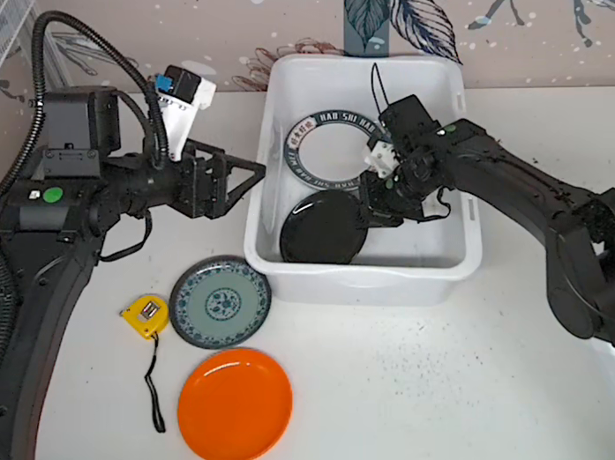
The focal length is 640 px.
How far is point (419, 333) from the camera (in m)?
0.93
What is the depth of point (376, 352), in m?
0.91
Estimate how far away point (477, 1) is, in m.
1.13
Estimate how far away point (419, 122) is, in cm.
85.9
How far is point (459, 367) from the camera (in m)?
0.90
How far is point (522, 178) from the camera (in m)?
0.69
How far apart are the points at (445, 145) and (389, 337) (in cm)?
32.2
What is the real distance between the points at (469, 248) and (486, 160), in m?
0.17
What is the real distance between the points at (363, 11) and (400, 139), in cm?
36.2
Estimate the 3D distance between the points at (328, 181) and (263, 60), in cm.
30.1
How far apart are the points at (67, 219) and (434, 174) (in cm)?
43.2
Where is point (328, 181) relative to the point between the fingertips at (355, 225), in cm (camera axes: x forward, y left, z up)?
6.7, 4.3, 6.4
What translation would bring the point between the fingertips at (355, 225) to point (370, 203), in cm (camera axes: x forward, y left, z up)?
-10.3, -1.9, 4.3
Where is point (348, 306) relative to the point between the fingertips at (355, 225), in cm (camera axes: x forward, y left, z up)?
-5.5, 1.2, -11.3
